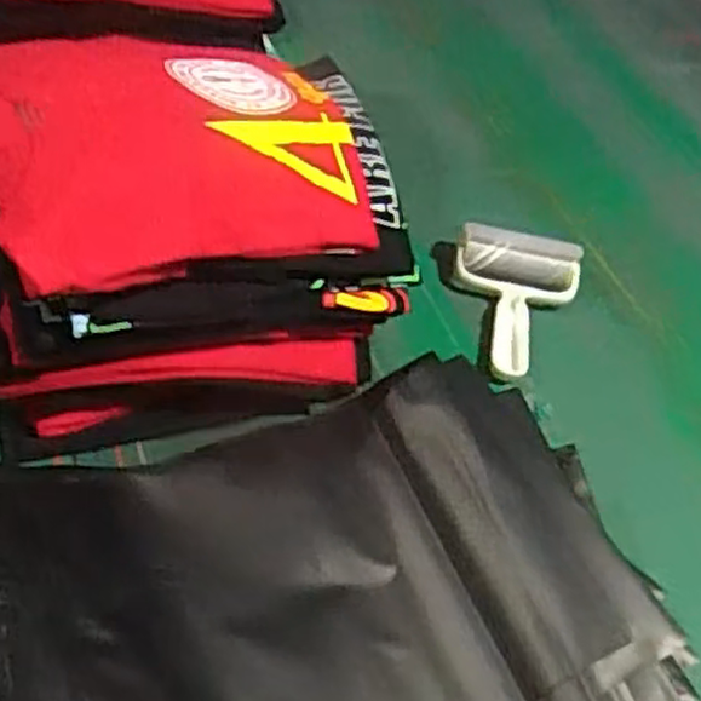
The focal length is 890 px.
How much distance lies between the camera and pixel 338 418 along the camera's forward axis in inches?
27.38

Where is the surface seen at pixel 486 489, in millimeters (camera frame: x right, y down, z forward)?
(97, 99, 642)

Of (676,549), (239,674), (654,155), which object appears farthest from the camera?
(654,155)

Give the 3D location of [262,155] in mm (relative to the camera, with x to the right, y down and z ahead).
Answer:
(-60, -133, 607)

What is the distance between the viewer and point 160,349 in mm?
620

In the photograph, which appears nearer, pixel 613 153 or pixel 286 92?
pixel 286 92

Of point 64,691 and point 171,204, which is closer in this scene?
point 64,691

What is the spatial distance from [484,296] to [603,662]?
377mm

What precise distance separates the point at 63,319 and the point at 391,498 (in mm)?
261

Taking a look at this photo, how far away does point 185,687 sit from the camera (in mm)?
542

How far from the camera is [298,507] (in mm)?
647

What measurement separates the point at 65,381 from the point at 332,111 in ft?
0.908

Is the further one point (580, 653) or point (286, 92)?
point (286, 92)

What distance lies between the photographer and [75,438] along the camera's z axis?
68.1cm

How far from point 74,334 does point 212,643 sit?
0.215m

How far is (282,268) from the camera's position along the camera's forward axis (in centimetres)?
61.0

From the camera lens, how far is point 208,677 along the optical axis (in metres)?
0.553

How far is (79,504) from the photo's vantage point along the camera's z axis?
2.042ft

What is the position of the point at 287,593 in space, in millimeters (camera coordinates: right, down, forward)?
(-42, 164, 607)

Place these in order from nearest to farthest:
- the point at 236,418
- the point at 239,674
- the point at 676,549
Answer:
the point at 239,674 → the point at 236,418 → the point at 676,549

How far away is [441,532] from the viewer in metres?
0.633

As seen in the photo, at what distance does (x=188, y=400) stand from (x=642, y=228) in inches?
33.32

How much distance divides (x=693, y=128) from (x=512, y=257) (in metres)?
0.591
